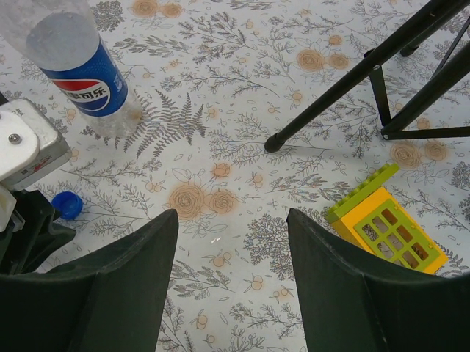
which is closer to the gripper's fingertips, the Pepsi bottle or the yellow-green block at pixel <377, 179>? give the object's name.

Pepsi bottle

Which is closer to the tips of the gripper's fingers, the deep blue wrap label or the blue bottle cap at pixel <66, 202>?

deep blue wrap label

